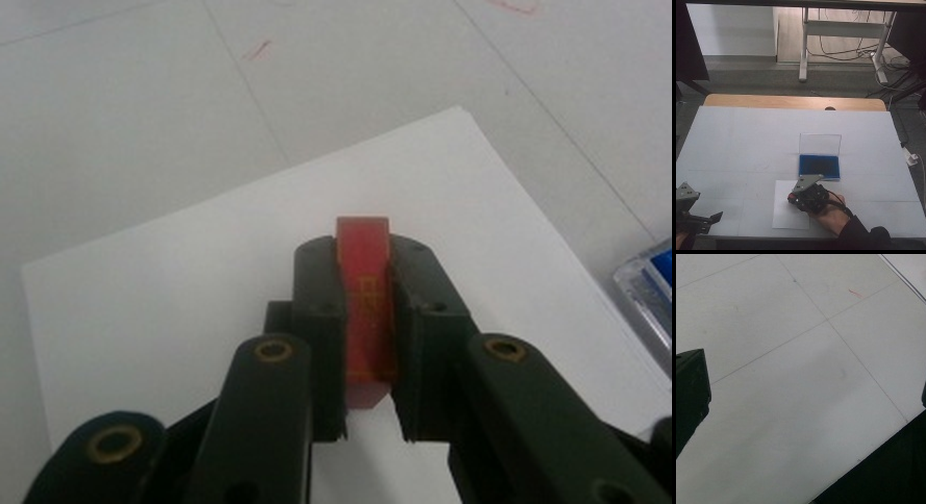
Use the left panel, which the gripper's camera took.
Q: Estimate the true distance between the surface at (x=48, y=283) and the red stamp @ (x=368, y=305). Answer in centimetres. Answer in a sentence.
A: The surface at (x=48, y=283) and the red stamp @ (x=368, y=305) sit about 9.5 centimetres from each other.
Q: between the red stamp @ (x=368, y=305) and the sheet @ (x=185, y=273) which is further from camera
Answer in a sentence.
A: When the red stamp @ (x=368, y=305) and the sheet @ (x=185, y=273) are compared by camera distance, the farther is the sheet.
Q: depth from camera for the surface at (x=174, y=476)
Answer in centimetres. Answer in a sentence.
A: The camera sees the surface at (x=174, y=476) at a depth of 5.9 centimetres.
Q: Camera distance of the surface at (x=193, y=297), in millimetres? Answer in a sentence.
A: In this image, the depth of the surface at (x=193, y=297) is roughly 130 millimetres.
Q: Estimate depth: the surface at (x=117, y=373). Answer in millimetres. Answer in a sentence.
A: The range from the camera to the surface at (x=117, y=373) is 120 millimetres.
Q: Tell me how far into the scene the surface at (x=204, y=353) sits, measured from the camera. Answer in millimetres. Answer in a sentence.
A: Measured from the camera, the surface at (x=204, y=353) is 124 millimetres away.
